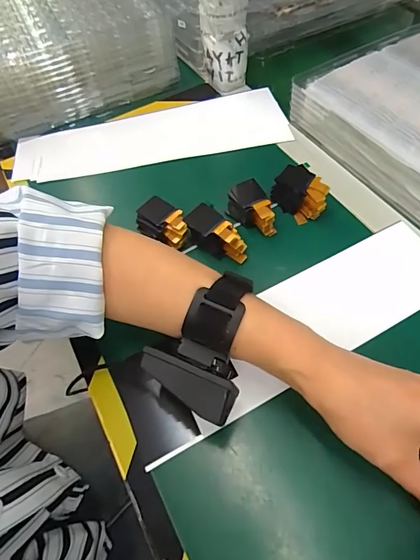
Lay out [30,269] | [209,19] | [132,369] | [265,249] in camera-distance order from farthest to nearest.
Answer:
[209,19] > [265,249] > [132,369] > [30,269]

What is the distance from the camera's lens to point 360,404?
0.782 ft

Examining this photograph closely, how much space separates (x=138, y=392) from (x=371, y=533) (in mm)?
194

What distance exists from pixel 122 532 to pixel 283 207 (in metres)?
0.369

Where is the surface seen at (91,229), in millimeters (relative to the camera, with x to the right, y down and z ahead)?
(-77, -36, 260)

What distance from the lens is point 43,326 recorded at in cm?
27.3

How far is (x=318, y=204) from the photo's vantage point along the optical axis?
0.374 m

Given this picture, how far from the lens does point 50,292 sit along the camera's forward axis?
25.7 centimetres

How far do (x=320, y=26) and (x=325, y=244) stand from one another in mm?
421

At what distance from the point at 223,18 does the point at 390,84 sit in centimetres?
21.4

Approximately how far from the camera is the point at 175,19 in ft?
1.683

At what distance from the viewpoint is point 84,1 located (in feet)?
1.675

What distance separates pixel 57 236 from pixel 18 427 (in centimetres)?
18.7

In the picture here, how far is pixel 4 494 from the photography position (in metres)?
0.264

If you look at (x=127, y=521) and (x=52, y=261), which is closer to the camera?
(x=52, y=261)

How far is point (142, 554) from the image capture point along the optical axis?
0.442 meters

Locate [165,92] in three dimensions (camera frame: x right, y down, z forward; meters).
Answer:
(-0.063, -0.270, 0.531)

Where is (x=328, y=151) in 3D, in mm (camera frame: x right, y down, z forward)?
(143, -156, 444)

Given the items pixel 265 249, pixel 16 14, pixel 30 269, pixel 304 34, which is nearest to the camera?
pixel 30 269

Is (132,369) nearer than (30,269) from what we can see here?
No

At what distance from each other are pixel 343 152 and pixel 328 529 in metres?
0.358

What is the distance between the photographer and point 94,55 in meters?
0.463
